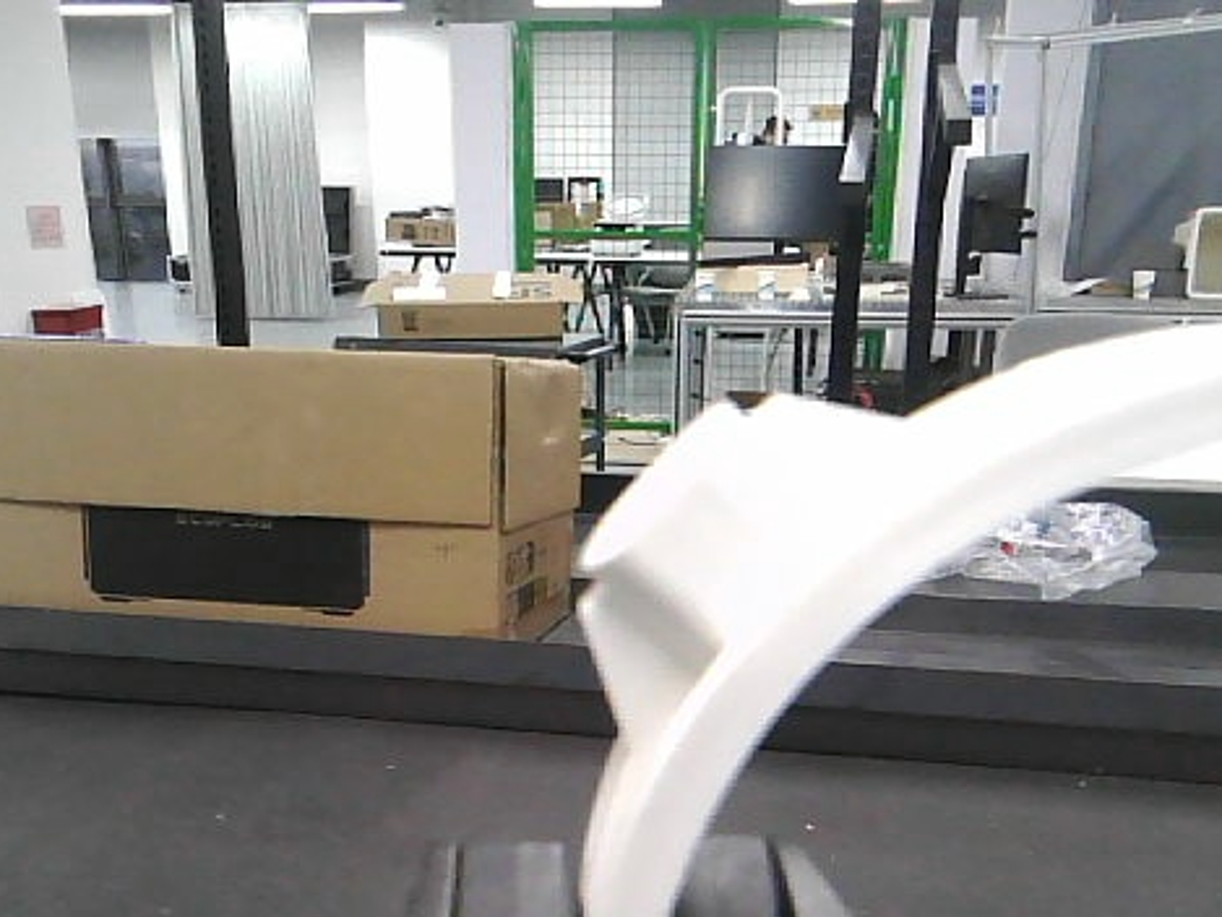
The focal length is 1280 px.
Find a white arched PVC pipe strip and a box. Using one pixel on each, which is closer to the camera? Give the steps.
White arched PVC pipe strip: pixel (788, 519), depth ≈ 8.3 cm
Box: pixel (233, 483), depth ≈ 105.4 cm
Comparison: 8.3 < 105.4
Closer: white arched PVC pipe strip
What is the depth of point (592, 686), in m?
1.004
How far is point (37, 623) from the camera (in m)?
1.097
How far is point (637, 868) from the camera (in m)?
0.080
